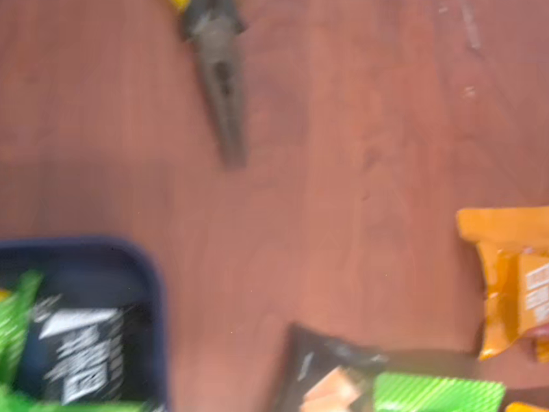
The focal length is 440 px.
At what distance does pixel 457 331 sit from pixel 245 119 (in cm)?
16.4

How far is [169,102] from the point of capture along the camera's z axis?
0.235 metres

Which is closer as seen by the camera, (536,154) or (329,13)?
(329,13)

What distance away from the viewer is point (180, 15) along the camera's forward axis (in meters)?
0.243

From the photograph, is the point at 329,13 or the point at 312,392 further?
the point at 329,13

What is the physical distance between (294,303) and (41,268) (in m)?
0.128

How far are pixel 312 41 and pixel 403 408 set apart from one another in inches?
7.63

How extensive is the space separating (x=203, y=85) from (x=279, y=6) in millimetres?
62

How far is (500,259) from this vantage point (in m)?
0.265

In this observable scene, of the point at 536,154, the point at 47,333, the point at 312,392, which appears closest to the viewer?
the point at 47,333

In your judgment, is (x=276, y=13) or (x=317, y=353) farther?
(x=276, y=13)

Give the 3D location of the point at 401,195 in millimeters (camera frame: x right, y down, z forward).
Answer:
(70, -3, 263)

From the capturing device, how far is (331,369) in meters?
0.221

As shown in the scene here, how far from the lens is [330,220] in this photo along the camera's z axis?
24.8 centimetres

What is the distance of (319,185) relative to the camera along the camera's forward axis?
9.85 inches

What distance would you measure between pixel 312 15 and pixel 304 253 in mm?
127

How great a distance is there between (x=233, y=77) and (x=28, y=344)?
0.524ft

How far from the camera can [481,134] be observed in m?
0.286

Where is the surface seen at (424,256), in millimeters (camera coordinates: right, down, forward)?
(83, 29, 260)

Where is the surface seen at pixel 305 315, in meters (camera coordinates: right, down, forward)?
(0.016, 0.056, 0.234)

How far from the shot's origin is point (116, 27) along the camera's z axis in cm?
23.4

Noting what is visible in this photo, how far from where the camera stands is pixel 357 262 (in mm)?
248

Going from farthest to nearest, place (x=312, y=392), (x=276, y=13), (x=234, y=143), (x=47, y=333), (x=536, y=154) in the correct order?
(x=536, y=154) > (x=276, y=13) > (x=234, y=143) > (x=312, y=392) > (x=47, y=333)
